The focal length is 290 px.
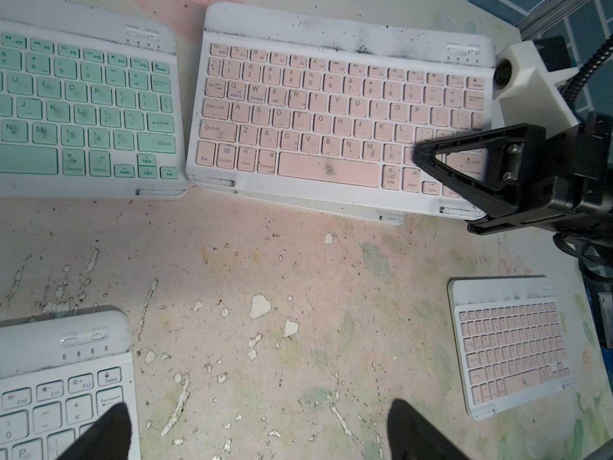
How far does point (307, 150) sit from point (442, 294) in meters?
0.24

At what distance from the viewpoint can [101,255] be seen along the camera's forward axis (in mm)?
184

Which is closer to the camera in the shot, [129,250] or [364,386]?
[129,250]

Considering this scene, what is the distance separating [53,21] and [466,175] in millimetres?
327

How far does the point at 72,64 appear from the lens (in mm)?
193

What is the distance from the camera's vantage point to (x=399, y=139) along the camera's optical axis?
0.24 metres

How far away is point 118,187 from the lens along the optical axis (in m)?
0.20

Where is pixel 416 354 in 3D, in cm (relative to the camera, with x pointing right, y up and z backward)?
(11.4, -12.5, -32.7)

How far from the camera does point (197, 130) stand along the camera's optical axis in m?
0.22

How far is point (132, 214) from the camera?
7.86 inches

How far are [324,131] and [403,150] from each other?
64 mm

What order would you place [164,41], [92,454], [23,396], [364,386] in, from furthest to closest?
[364,386] → [164,41] → [23,396] → [92,454]

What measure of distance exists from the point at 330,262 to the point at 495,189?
0.451 ft

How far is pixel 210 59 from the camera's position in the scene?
23.3 cm

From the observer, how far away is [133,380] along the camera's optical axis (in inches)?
7.10

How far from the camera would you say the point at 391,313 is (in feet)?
1.05

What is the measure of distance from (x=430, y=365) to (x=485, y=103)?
9.72 inches

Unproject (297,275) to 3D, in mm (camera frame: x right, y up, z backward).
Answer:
(-10, -40, -266)

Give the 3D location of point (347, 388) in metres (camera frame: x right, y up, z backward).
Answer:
(0.036, -0.138, -0.273)

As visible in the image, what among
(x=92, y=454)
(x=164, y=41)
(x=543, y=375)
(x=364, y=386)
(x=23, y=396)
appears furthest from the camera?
(x=543, y=375)

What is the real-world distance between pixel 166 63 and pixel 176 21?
0.04 metres

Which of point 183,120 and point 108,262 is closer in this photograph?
point 108,262

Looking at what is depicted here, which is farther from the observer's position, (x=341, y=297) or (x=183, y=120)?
(x=341, y=297)
